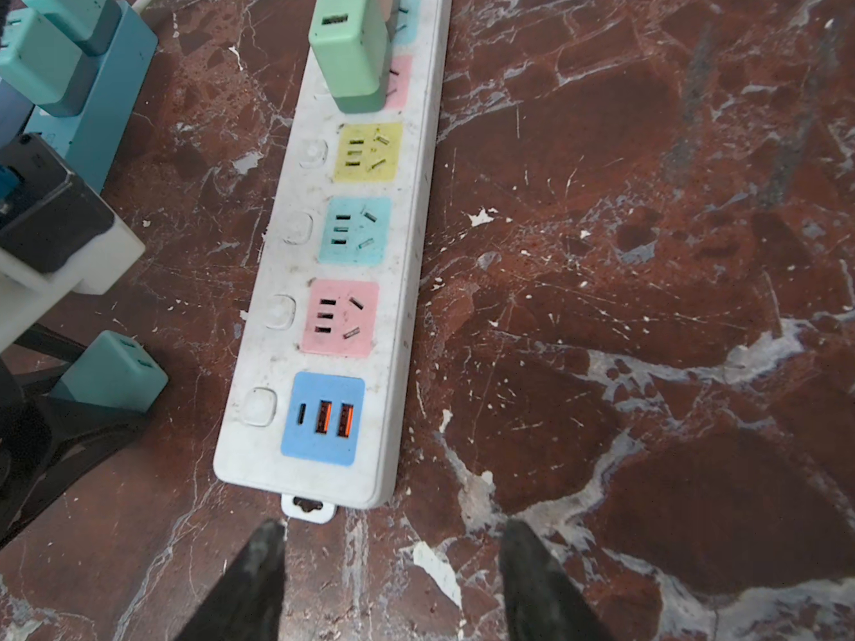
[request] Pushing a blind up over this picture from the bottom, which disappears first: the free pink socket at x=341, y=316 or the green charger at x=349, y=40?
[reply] the free pink socket
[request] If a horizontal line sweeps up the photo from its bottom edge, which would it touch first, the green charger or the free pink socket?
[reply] the free pink socket
